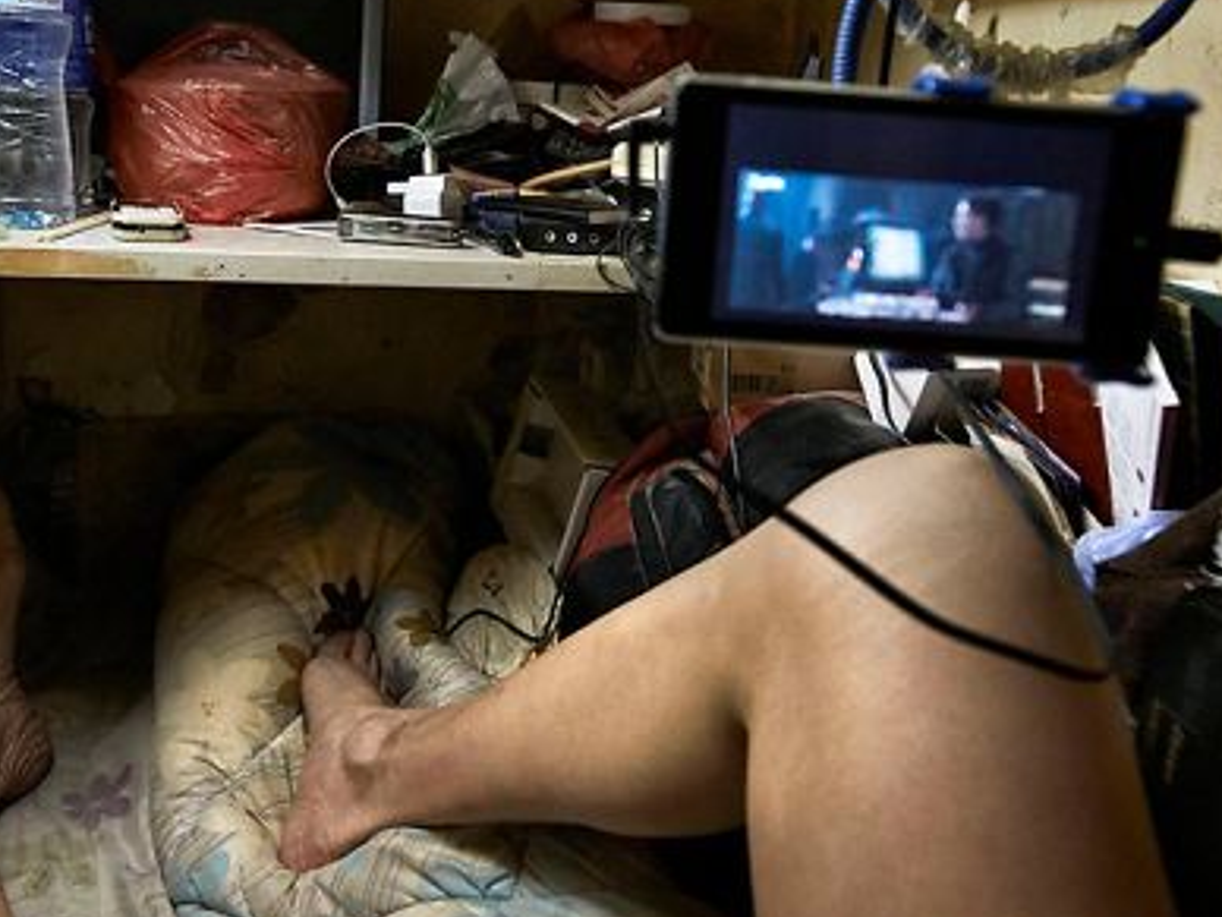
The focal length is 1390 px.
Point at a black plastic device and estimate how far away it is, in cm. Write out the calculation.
Location: (918, 222)
Opposite edges: (666, 209), (1170, 228)
Apparent span = sqrt((1170 - 666)^2 + (228 - 209)^2) = 504 px
Actual span: about 14.3 cm
Distance from the camera = focal length * actual span / apparent span = 1390 * 14.3 / 504 = 39.4 cm
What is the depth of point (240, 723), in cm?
89.5
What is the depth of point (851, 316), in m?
0.399
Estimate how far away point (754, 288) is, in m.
0.403
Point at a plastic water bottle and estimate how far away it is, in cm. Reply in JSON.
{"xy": [20, 29], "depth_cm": 89.8}
